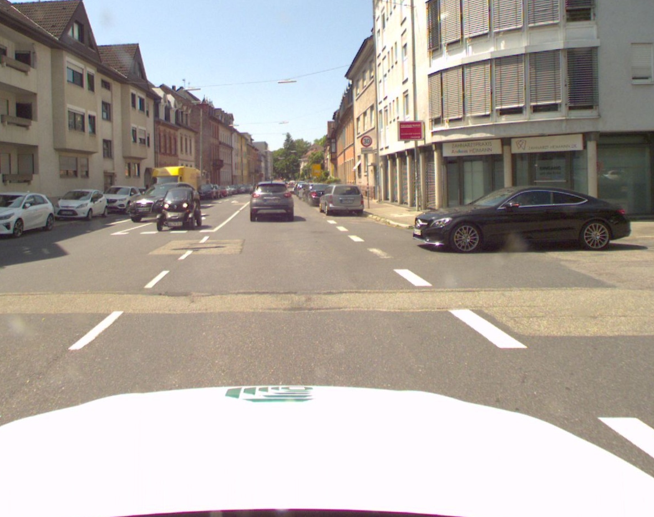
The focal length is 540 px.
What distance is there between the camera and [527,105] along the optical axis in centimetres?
1784

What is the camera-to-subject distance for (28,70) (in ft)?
80.7

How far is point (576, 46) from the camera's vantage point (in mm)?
17041

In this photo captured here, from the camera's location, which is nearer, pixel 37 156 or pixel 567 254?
pixel 567 254

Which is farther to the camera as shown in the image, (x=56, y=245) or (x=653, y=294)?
(x=56, y=245)

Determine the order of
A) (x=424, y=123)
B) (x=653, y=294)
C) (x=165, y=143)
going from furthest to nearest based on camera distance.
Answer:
(x=165, y=143) → (x=424, y=123) → (x=653, y=294)

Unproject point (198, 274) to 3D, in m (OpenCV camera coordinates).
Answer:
(-2.22, 0.26, 9.06)

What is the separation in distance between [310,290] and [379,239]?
273 inches

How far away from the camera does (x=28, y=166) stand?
1057 inches

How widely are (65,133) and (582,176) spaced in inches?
1018

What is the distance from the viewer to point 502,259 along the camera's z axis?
1098 cm

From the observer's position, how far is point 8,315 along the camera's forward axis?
6.11 m

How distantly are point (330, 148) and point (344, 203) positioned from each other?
55.3m

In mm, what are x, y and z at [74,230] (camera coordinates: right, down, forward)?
(-9139, -958, 18474)

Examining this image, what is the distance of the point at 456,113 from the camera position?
1931cm

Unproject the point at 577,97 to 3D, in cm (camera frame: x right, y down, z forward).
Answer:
(768, -502, 1733)

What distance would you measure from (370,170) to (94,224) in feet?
68.2

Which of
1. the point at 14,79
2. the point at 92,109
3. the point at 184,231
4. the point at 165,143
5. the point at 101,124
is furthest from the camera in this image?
the point at 165,143

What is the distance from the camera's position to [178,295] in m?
7.37

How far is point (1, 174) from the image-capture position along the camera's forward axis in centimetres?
2299

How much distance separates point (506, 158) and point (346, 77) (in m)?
27.2

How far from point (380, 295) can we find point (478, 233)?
188 inches

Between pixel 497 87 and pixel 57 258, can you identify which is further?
pixel 497 87
